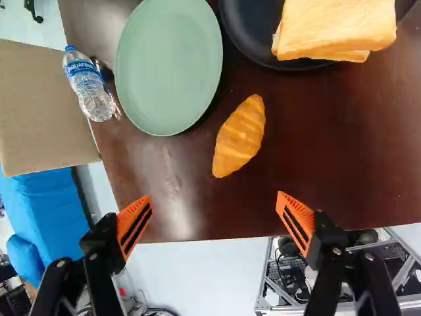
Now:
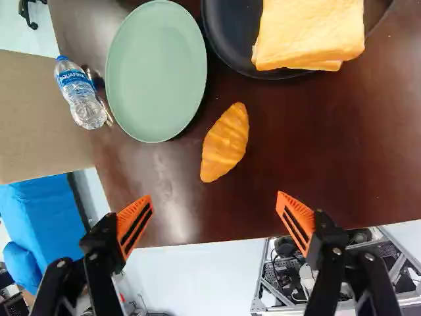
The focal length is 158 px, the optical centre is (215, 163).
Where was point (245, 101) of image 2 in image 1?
[263, 93]
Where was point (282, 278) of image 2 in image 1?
[286, 277]
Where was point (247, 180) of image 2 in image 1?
[261, 176]
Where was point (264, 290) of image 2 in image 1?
[268, 289]
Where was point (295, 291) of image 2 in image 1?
[299, 290]
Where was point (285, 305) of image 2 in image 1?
[289, 304]
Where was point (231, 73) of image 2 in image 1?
[247, 64]
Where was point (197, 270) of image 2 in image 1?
[198, 267]
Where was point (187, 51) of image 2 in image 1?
[201, 40]
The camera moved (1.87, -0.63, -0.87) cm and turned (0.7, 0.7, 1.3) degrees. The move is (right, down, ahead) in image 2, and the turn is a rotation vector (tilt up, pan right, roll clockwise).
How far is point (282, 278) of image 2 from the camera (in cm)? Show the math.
Same point in image 1: (286, 277)
Lens distortion: small
With the camera's turn undone = (286, 277) rotated by (-0.7, -0.7, -1.3) degrees = (287, 278)
Disparity in x = 287 - 282 = 5 px, too small to triangulate
Depth by eye: about 70.5 cm
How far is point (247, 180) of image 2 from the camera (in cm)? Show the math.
Same point in image 1: (261, 176)
Lens distortion: small
With the camera's turn undone = (261, 176) rotated by (-0.7, -0.7, -1.3) degrees = (259, 177)
Disparity in x = 259 - 247 = 12 px
Pixels from centre = 259 - 215 = 44 px
Depth = (focal length * move right - pixels from centre * move ahead) / disparity = (158 * 1.87 - 44 * (-0.87)) / 12 = (295.46 - (-38.28)) / 12 = 333.74 / 12 = 27.8 cm
